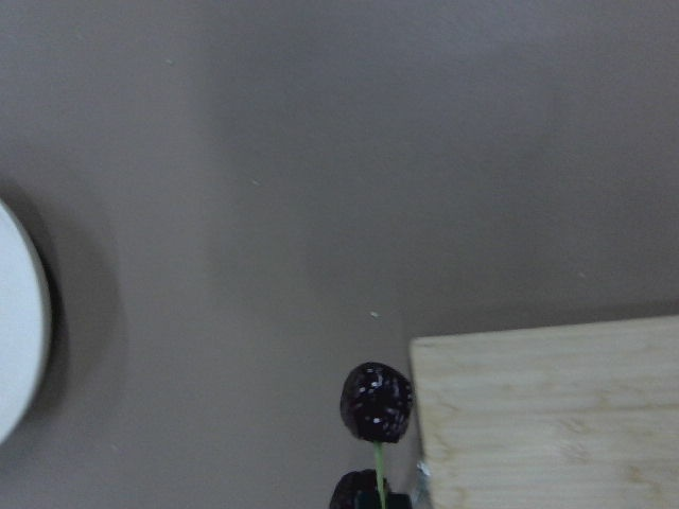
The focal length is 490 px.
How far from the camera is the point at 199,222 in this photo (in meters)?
0.300

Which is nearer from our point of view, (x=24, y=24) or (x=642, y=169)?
(x=642, y=169)

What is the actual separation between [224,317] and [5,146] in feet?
0.631

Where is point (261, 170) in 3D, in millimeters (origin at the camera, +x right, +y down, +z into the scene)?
(-47, -49, 292)

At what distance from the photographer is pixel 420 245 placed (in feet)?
0.898

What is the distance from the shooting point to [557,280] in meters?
0.258

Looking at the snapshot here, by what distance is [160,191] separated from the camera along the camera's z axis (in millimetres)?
305

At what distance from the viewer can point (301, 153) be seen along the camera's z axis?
0.287 meters

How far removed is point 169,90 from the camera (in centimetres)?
30.4

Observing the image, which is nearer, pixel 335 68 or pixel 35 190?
pixel 335 68

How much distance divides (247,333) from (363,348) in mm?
71

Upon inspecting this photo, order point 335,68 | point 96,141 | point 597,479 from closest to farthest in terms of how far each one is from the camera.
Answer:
point 597,479
point 335,68
point 96,141

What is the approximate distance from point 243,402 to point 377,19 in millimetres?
236

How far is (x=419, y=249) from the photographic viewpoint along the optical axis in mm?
274

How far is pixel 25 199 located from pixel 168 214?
10.5 centimetres

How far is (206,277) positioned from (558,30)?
0.240 meters

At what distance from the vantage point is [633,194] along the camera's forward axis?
250 millimetres

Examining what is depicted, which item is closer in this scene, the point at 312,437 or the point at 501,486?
the point at 501,486

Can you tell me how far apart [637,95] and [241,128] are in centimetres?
21.6

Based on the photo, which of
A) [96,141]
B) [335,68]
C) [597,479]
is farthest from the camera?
[96,141]

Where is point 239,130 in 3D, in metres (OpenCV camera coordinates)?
(-0.061, -0.073, 0.295)

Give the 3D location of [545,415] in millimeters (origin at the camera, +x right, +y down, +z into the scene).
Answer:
(104, 82, 248)

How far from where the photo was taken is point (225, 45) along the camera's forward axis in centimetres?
29.6
